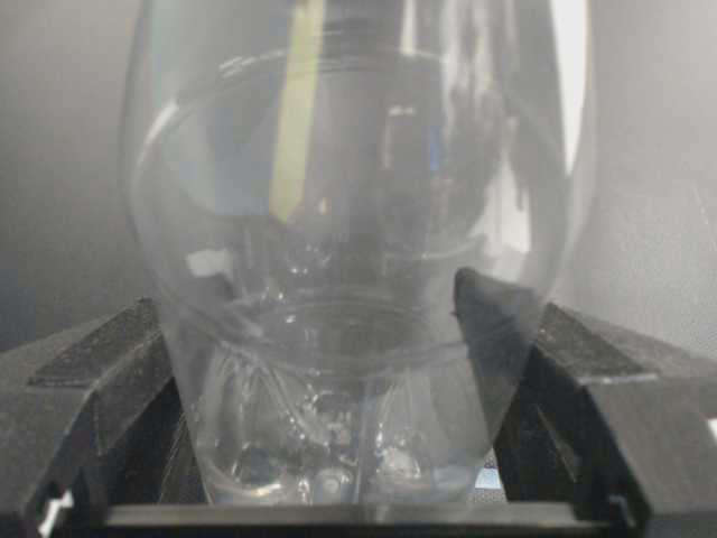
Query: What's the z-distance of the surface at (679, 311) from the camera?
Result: Approximately 18.1 cm.
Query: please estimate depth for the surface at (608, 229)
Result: It's 18.5 cm away.
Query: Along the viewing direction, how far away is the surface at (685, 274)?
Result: 18.2 cm, roughly.
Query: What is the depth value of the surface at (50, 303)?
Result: 18.0 cm, roughly.
